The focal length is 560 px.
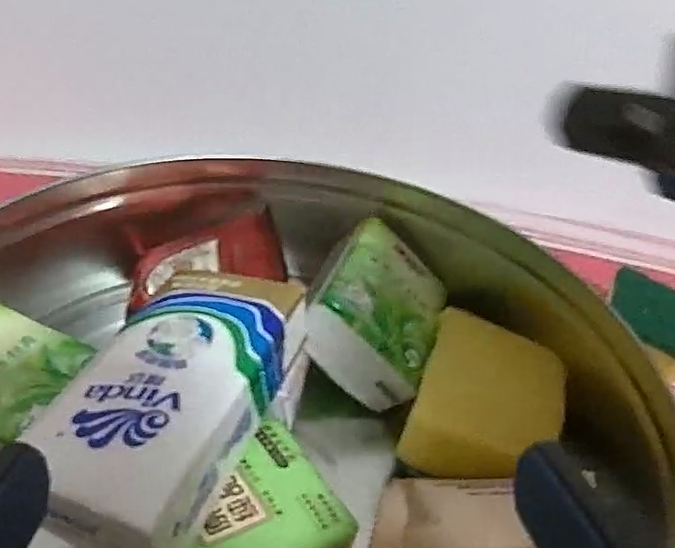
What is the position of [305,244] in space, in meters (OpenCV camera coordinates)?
(-0.014, -0.013, 0.246)

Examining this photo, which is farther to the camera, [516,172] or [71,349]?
[516,172]

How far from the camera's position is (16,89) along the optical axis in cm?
32.5

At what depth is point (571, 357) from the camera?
0.691 feet

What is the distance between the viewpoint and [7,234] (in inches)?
8.08

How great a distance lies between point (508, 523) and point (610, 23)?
31.4cm

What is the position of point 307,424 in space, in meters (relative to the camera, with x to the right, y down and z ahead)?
(-0.011, 0.059, 0.217)

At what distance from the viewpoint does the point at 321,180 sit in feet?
0.812

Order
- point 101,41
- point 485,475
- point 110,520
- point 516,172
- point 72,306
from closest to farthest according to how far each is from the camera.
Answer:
point 110,520 → point 485,475 → point 72,306 → point 101,41 → point 516,172

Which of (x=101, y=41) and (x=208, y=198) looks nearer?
(x=208, y=198)

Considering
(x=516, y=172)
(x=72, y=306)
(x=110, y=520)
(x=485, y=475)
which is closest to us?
(x=110, y=520)

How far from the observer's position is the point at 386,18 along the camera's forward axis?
316 millimetres

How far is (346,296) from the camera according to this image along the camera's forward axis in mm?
210

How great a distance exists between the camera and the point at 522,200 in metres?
0.396

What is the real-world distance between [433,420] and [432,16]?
0.245 metres

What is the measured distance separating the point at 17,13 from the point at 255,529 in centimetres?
33.6

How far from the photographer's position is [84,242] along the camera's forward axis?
22.7cm

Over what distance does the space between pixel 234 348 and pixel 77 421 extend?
5.4 centimetres

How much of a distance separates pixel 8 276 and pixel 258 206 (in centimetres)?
11.3

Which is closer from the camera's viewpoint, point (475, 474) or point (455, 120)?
point (475, 474)

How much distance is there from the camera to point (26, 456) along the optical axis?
9.3 cm

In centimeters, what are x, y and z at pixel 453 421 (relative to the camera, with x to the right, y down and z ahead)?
(4.0, 5.0, 18.6)

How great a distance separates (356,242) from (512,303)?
0.228ft
